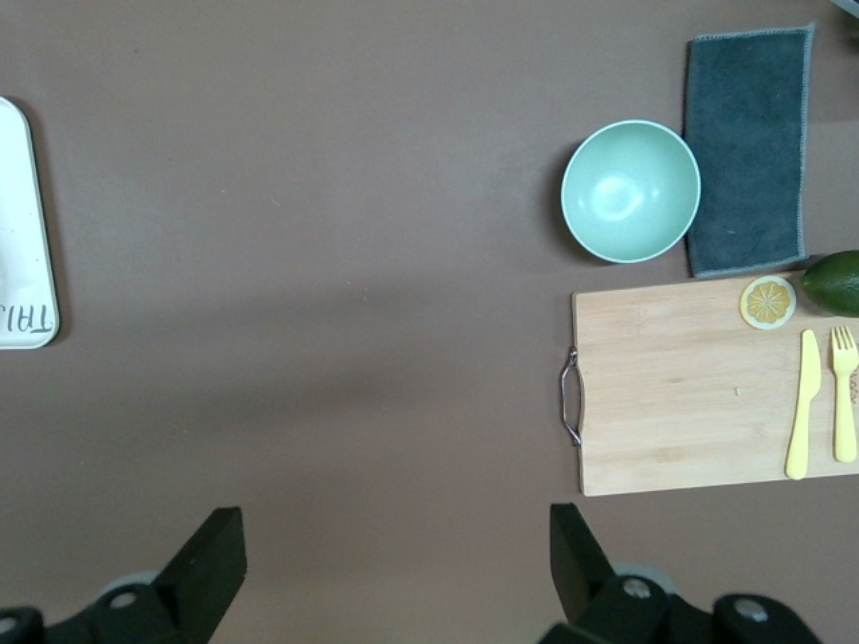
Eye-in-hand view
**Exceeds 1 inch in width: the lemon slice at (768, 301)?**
yes

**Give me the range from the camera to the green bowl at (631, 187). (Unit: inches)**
The distance between the lens and the green bowl at (631, 187) is 20.9 inches.

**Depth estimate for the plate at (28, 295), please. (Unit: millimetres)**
From the lens, the plate at (28, 295) is about 568 millimetres away.

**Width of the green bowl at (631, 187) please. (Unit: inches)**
The green bowl at (631, 187) is roughly 5.1 inches across.

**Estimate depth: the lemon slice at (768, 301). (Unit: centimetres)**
The estimated depth of the lemon slice at (768, 301) from the camera is 54.8 centimetres.

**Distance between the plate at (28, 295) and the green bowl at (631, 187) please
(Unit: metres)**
In the real scene, the plate at (28, 295) and the green bowl at (631, 187) are separated by 0.660 metres, point to point.

